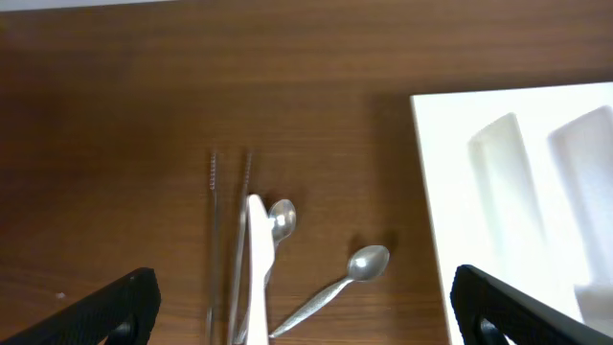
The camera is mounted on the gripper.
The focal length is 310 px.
Would nudging the white plastic utensil at pixel (261, 225) rightward in the camera's view give it more room from the spoon at pixel (369, 260)?
Answer:
no
If I exchange the positions of the spoon at pixel (369, 260) and the white plastic utensil at pixel (261, 225), which way does the white plastic utensil at pixel (261, 225) travel in this photo, left or right?
Answer:
right
